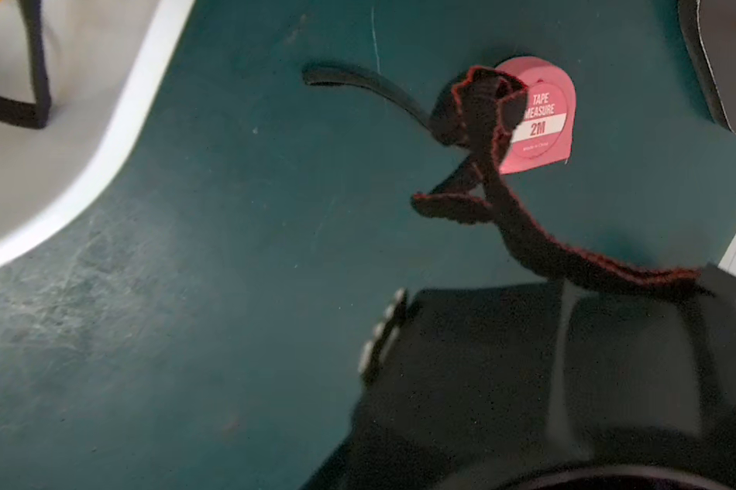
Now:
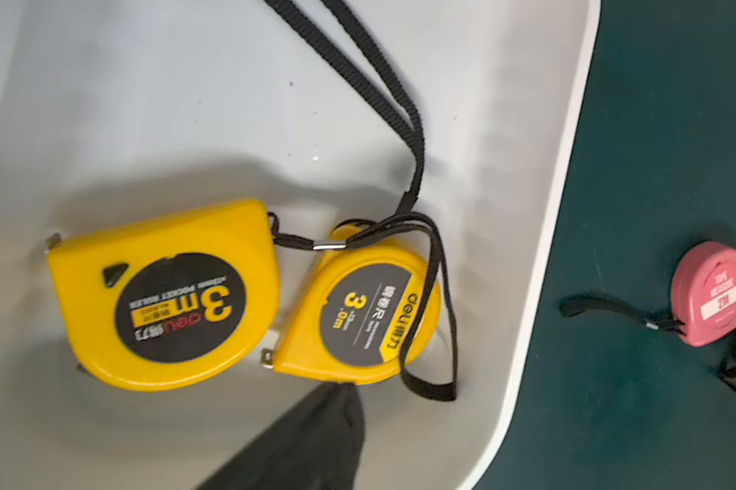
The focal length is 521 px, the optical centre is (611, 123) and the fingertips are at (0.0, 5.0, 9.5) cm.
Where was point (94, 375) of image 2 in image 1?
out of view
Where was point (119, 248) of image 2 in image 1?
out of view
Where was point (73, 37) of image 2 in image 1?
out of view
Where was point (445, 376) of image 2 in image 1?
[23, 90]
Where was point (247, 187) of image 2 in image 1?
out of view
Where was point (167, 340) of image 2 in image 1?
out of view
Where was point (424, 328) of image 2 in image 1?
out of view
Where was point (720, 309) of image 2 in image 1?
[532, 136]
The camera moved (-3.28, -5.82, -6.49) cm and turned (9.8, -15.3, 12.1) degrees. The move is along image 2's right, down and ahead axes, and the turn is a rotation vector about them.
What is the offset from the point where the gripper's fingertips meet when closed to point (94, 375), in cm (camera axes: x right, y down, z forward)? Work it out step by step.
Match in image 1: out of view, so can't triangulate
Estimated depth ~ 16.6 cm
Right of the camera ~ -16.5 cm
Down from the camera ~ 7.6 cm
From the fingertips = (right, down, depth) - fingertips = (-16.5, 7.6, 16.6) - (0.0, 5.0, 9.5) = (-16.5, 2.6, 7.1) cm
Between the fingers? no
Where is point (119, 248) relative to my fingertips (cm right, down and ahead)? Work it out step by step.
Match in image 1: out of view, so can't triangulate
Estimated depth ~ 16.6 cm
Right of the camera ~ -15.7 cm
Down from the camera ~ 3.8 cm
From the fingertips = (right, down, depth) - fingertips = (-15.7, 3.8, 16.6) - (0.0, 5.0, 9.5) = (-15.7, -1.2, 7.1) cm
Between the fingers? no
